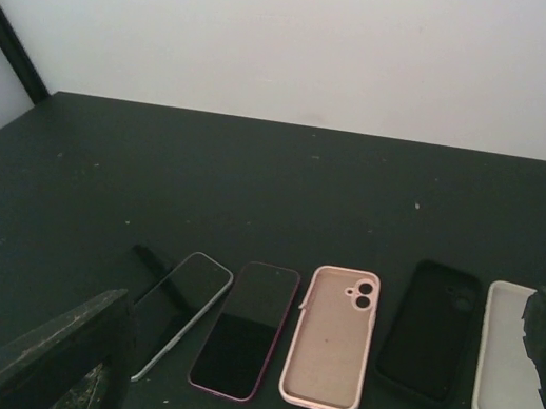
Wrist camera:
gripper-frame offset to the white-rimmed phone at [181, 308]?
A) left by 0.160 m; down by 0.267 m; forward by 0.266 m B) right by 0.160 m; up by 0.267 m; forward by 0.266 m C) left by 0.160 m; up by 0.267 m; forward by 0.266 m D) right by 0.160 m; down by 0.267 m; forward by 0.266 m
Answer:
A) left by 0.160 m; down by 0.267 m; forward by 0.266 m
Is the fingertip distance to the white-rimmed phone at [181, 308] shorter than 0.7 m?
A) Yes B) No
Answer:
A) Yes
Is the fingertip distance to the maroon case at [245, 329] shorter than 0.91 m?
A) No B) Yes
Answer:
B) Yes
